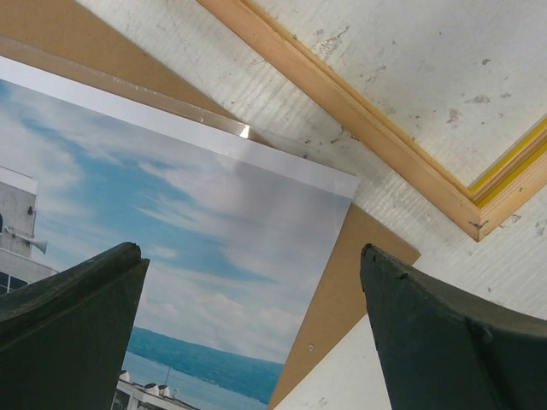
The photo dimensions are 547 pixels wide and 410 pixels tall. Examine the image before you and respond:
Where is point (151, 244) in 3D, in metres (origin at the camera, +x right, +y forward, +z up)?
(-0.087, 0.261, -0.028)

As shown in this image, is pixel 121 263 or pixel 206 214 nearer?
pixel 121 263

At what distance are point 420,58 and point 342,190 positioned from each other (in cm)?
8.7

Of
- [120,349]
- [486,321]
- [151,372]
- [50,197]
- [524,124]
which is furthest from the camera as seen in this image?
[151,372]

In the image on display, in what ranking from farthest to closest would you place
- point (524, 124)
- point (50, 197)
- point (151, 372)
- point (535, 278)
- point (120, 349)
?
point (151, 372)
point (50, 197)
point (535, 278)
point (524, 124)
point (120, 349)

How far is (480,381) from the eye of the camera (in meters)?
0.066

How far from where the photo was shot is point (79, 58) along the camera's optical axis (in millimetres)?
233

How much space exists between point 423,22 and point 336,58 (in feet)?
0.166

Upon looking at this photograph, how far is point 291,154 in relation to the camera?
233 mm

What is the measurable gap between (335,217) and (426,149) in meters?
0.068

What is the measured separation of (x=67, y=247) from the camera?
0.889 feet

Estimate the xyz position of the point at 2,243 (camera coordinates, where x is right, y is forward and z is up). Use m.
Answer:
(-0.211, 0.277, -0.030)

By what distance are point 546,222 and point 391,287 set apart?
177 millimetres

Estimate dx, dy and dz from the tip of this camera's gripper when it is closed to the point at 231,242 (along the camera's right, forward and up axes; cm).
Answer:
(-1.9, 10.5, -0.7)

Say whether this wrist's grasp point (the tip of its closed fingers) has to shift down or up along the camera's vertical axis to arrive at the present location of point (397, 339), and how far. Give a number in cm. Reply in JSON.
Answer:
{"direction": "down", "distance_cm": 2.0}

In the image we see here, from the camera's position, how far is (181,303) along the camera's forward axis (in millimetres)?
272

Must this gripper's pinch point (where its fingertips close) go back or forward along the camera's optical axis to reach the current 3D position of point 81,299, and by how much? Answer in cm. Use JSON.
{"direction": "back", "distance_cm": 5.2}

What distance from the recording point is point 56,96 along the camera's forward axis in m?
0.241

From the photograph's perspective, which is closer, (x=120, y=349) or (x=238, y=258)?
(x=120, y=349)

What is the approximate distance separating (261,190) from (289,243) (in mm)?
41

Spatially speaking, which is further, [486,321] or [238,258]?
[238,258]

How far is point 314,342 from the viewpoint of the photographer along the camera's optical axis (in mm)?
269

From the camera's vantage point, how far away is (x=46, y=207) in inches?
10.40

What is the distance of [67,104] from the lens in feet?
0.792

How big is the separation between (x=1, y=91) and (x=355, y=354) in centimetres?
30.9

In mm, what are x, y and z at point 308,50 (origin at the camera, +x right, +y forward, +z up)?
(20, 219, 91)

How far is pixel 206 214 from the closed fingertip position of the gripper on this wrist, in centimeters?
10.9
